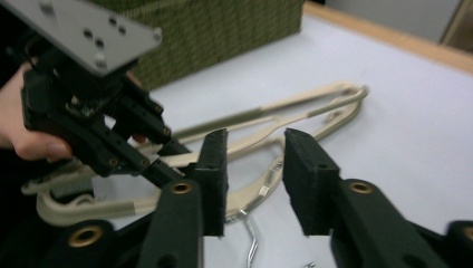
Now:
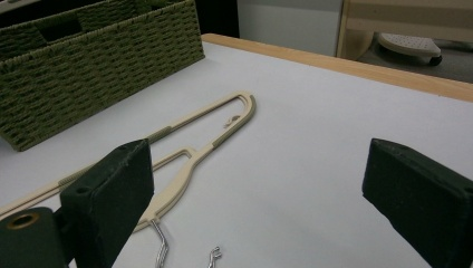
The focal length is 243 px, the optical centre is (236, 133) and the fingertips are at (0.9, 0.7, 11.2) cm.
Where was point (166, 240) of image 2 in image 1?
[256, 237]
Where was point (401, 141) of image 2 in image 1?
out of view
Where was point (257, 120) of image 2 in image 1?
[361, 121]
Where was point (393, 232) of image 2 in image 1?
out of view
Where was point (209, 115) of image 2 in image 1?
[307, 104]
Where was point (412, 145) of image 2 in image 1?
out of view
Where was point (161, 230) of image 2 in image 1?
[251, 224]
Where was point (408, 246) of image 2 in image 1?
out of view
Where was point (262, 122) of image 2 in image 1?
[368, 125]
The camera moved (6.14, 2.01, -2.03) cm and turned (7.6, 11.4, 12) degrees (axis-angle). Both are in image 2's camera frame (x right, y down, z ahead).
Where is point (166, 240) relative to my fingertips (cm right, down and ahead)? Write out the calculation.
In image 1: (256, 237)
Lens distortion: small
Without the rotation = (256, 237) rotated by (-7.6, -11.4, -12) degrees = (234, 275)
Parallax in x = 234 − 166 = 68 px
Pixels from centre = 234 − 236 = -2 px
Depth = (focal length × move right − pixels from centre × move ahead) ÷ parallax = (243 × 6.14 − (-2) × (-2.03)) ÷ 68 = (1492.02 − 4.06) ÷ 68 = 1487.96 ÷ 68 = 21.9 cm
Right of the camera = (x − centre x) × depth ÷ focal length = (166 − 236) × 21.9 ÷ 243 = -6.3 cm
Down from the camera = (y − centre y) × depth ÷ focal length = (240 − 133) × 21.9 ÷ 243 = 9.6 cm
From the fingertips = (right, down, depth) − fingertips = (-6.3, 9.6, 21.9) − (0.9, 0.7, 11.2) = (-7.2, 8.9, 10.7) cm
Would closing now pinch that exact spot? no
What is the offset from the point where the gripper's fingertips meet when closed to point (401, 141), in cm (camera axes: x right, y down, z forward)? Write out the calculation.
In image 1: out of view, so can't triangulate
Estimated depth ≈ 27.9 cm
Right of the camera ≈ 19.1 cm
Down from the camera ≈ 0.9 cm
From the fingertips = (right, down, depth) − fingertips = (19.1, 0.9, 27.9) − (0.9, 0.7, 11.2) = (18.2, 0.2, 16.7) cm
Would closing now pinch that exact spot? no
